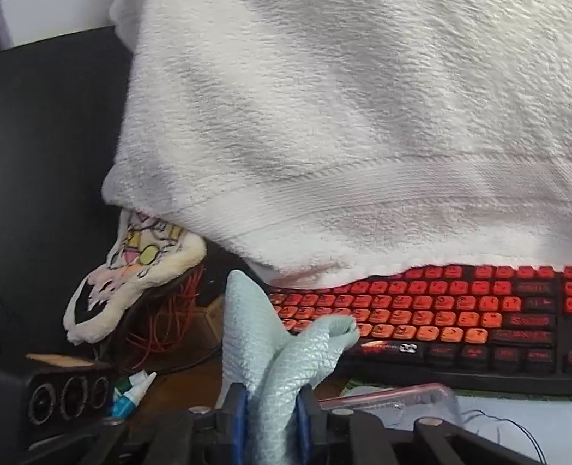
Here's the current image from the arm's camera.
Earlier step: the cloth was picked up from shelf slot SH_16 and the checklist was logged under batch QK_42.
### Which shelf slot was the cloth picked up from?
SH_16

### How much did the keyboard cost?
Can't tell from the photo.

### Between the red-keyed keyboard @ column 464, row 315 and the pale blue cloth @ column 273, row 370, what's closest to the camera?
pale blue cloth

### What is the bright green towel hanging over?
The towel is white, not bright green, and it hangs over the back of the keyboard.

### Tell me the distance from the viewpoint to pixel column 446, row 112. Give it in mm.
309

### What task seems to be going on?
Handling a cloth at a desk, perhaps wiping or tidying.

